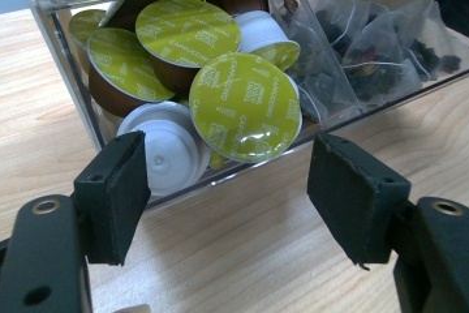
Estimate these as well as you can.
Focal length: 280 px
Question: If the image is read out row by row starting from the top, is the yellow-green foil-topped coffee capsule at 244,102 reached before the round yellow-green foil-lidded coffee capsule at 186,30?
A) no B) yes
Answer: A) no

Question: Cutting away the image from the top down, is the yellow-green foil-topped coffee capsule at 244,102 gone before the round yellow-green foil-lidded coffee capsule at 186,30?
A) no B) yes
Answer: A) no

